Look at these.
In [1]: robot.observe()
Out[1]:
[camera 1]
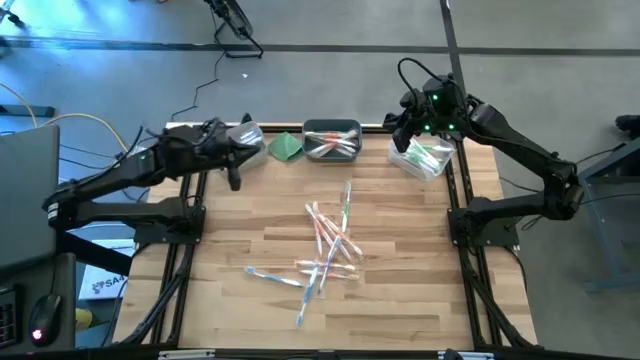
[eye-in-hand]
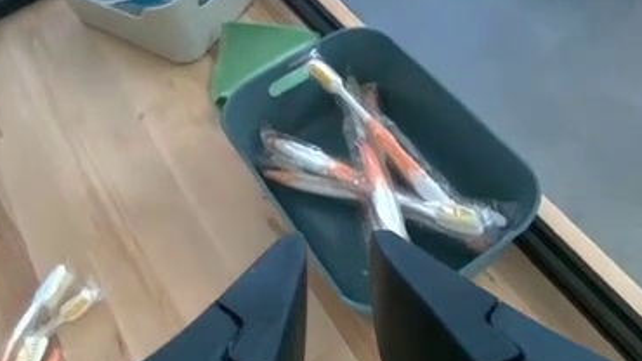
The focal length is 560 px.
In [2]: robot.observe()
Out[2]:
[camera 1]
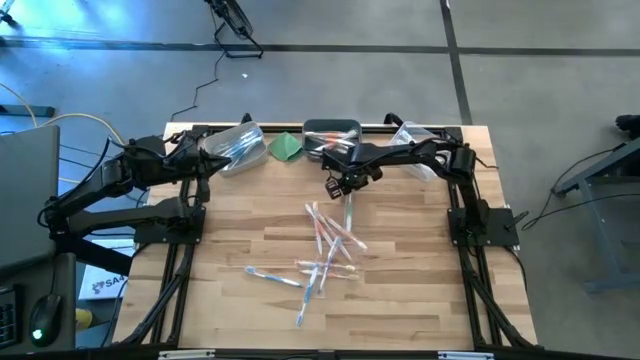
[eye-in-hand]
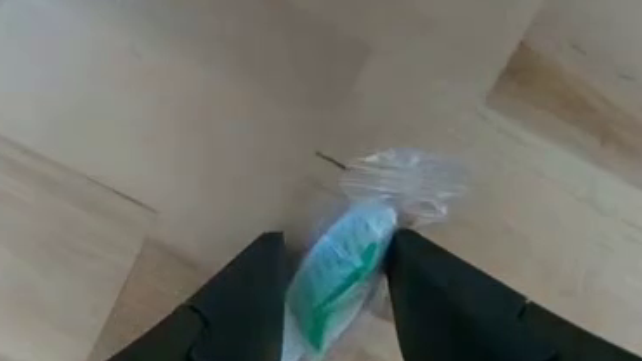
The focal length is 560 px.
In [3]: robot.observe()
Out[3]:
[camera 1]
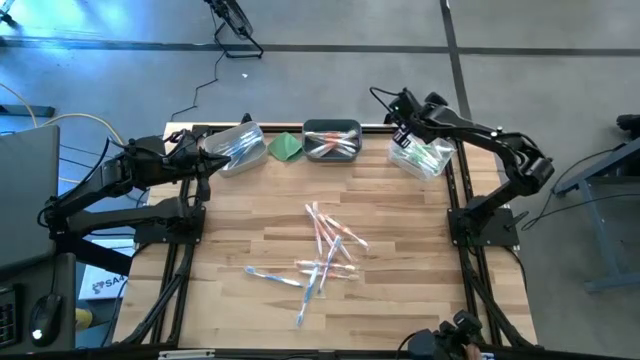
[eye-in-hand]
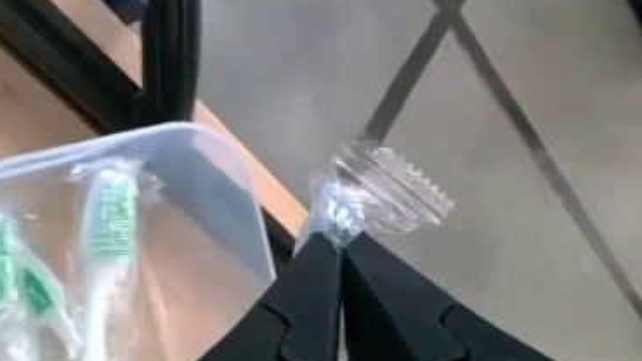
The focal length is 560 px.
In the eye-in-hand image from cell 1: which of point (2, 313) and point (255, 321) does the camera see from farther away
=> point (2, 313)
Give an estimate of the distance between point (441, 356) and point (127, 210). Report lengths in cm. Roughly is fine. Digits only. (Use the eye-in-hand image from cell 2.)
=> 6
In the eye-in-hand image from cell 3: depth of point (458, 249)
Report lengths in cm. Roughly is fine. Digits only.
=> 179
